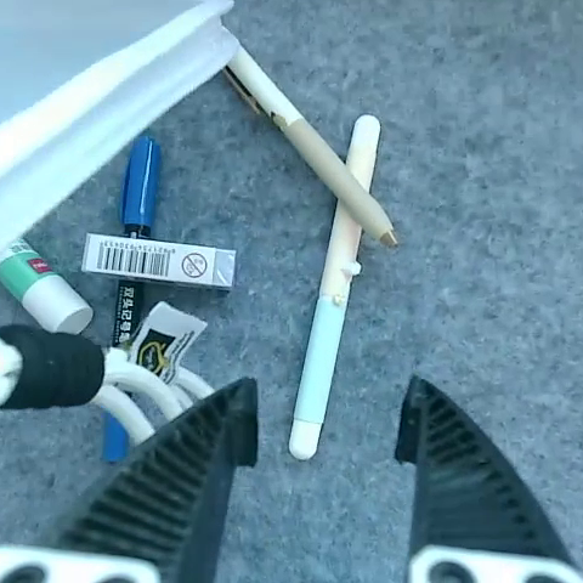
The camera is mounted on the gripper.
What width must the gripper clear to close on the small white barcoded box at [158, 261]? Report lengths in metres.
0.016 m
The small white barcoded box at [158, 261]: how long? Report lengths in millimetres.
59 mm
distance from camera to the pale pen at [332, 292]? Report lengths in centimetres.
22.4 cm
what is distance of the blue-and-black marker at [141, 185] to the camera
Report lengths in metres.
0.241 m
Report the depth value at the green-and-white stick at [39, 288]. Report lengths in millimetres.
236 mm
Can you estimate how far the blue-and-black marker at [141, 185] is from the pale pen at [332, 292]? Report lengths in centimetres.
9.7 cm
